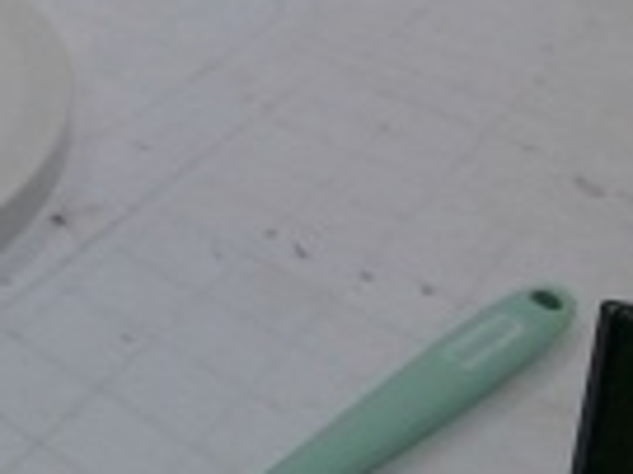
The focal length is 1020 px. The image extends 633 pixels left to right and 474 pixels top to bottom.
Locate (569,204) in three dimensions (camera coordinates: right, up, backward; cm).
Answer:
(6.5, 0.8, -30.1)

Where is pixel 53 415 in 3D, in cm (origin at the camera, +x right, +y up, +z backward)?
(-5.2, -3.6, -19.7)

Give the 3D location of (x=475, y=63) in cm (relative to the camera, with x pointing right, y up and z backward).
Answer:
(4.9, 5.6, -35.9)

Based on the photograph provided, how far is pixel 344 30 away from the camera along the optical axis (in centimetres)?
36.2

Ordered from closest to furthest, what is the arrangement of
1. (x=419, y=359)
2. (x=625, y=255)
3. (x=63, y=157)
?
1. (x=419, y=359)
2. (x=63, y=157)
3. (x=625, y=255)

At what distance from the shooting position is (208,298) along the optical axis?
0.776 ft

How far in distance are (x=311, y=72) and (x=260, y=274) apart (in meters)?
0.105

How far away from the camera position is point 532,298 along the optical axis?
258 millimetres

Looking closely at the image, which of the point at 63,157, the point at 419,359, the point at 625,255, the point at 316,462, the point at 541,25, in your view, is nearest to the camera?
the point at 316,462

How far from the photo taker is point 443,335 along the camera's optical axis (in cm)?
24.5

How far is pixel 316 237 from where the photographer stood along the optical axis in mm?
264

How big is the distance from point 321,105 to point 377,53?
1.75 inches

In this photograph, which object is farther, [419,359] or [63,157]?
[63,157]

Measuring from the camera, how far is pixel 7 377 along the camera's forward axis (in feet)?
0.663

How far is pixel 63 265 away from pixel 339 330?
6.5 cm

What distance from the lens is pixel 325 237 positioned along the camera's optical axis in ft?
0.869

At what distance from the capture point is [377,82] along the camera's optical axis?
13.28 inches

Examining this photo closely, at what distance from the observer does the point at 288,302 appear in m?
0.242

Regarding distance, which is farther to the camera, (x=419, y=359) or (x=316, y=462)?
(x=419, y=359)

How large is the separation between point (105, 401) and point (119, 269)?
43mm

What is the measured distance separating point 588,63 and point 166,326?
20.5cm

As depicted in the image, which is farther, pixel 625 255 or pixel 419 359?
pixel 625 255
